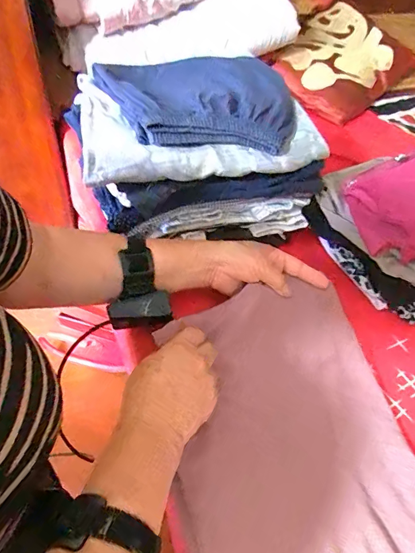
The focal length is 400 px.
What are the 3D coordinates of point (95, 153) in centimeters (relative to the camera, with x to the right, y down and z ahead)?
(-12.6, -13.9, 45.4)

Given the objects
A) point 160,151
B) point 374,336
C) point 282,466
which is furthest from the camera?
point 374,336

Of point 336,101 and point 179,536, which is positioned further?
point 336,101

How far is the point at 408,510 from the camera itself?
36.9 centimetres

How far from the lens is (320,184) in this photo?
0.570m

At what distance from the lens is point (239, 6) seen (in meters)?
0.810

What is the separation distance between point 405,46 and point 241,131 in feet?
2.875

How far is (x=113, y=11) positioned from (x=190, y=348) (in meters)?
0.632

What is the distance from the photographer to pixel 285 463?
39.7 centimetres

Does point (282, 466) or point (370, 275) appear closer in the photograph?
point (282, 466)

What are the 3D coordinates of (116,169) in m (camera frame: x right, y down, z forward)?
(-0.101, -0.119, 0.447)

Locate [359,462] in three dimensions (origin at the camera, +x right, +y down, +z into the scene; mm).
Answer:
(149, 182, 395)

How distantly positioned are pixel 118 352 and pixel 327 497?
616mm

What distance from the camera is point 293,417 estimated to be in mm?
422

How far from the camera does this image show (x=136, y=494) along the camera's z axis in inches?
11.05

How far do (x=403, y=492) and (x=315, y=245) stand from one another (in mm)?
337

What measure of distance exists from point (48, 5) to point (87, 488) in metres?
0.754

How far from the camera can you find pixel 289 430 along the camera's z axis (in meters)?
0.415

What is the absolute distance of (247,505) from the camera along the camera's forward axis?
0.370 metres

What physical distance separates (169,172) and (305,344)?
0.251 m

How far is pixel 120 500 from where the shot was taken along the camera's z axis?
0.273 meters

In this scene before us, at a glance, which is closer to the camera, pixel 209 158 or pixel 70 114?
pixel 209 158

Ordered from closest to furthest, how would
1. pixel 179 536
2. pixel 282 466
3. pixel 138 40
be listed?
pixel 179 536, pixel 282 466, pixel 138 40
